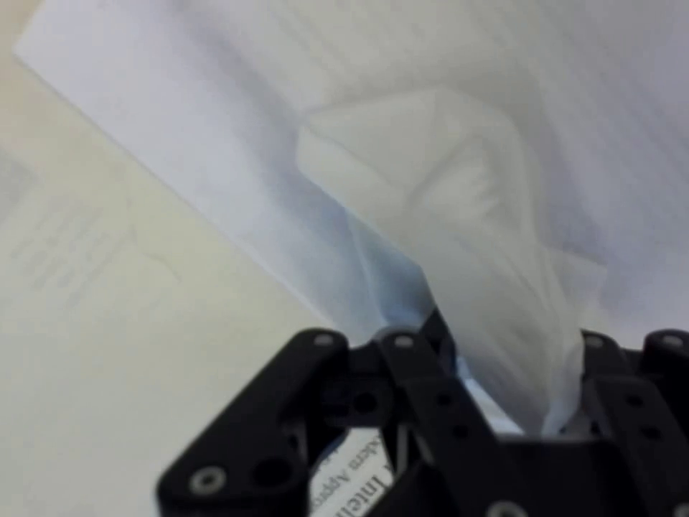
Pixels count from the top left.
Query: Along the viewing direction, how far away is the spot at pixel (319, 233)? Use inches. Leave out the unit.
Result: 6.5
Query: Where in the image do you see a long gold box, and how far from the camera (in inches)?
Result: no long gold box visible
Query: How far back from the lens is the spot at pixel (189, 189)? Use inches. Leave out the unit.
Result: 6.4
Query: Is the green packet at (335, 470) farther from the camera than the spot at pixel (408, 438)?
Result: green packet not found
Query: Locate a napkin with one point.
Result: (476, 216)
